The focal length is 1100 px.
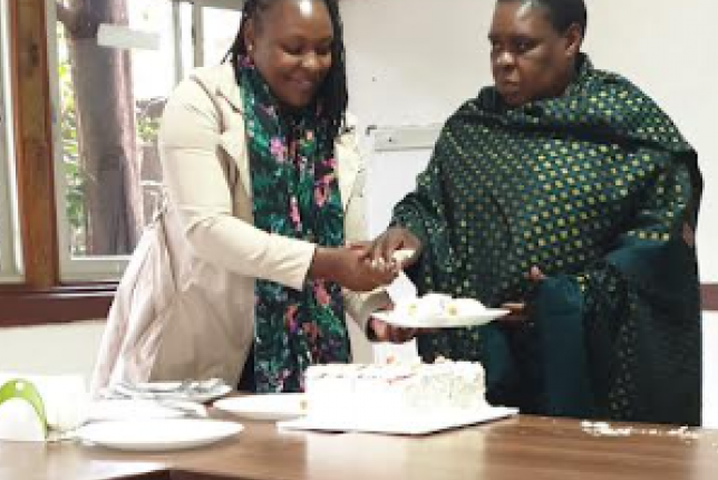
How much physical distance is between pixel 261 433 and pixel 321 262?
1.17 feet

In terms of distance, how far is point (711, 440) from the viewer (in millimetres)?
1237

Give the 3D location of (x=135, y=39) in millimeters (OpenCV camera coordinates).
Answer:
(-635, -569, 3130)

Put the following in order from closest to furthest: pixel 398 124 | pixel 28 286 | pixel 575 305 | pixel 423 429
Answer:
1. pixel 423 429
2. pixel 575 305
3. pixel 28 286
4. pixel 398 124

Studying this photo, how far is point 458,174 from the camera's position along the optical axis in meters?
1.88

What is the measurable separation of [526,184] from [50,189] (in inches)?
58.5

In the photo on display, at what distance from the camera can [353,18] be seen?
11.8ft

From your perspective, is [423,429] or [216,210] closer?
[423,429]

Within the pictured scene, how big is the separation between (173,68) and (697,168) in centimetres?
185

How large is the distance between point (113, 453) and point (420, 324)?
0.44 m

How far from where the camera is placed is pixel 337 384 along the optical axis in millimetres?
1383

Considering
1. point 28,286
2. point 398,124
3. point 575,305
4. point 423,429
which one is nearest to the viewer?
point 423,429

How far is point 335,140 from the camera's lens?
184 cm

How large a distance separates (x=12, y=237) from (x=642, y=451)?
2008 millimetres

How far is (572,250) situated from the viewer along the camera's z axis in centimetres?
174

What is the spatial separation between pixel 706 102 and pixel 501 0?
128 centimetres

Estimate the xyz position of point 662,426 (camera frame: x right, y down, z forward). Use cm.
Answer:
(37, 23, 133)

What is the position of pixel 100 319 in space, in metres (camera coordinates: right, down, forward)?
(-0.69, 0.21, 2.93)

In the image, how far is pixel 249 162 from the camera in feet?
5.67

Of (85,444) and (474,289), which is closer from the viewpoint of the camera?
(85,444)

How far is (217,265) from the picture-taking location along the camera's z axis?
1.68 metres

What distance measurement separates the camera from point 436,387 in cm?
137
